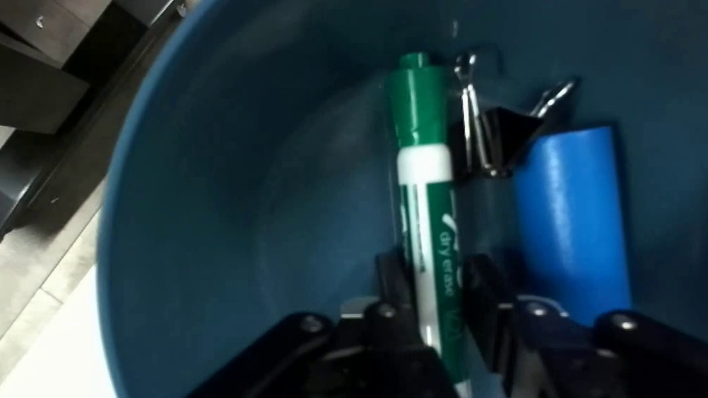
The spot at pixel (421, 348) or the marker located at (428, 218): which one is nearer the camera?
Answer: the spot at pixel (421, 348)
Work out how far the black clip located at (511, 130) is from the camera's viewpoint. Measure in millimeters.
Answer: approximately 160 millimeters
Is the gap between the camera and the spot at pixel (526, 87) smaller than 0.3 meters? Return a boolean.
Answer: true
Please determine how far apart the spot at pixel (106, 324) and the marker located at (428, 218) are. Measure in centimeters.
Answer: approximately 9.4 centimeters
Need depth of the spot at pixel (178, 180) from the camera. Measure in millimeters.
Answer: approximately 126 millimeters
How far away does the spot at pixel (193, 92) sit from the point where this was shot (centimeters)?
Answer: approximately 11.8 centimeters
